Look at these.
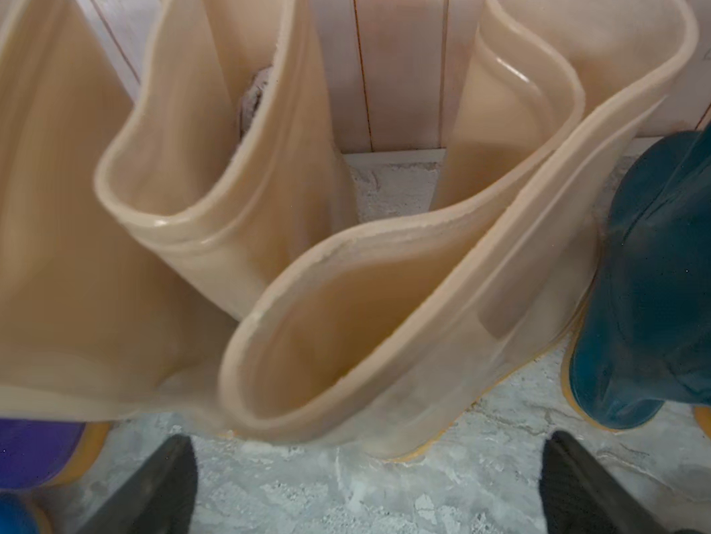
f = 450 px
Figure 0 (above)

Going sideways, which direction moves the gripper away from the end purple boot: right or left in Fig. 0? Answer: right
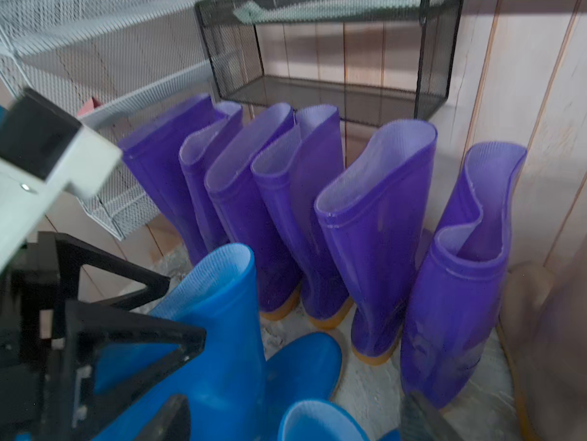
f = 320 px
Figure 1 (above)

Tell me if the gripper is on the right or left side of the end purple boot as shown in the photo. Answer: left
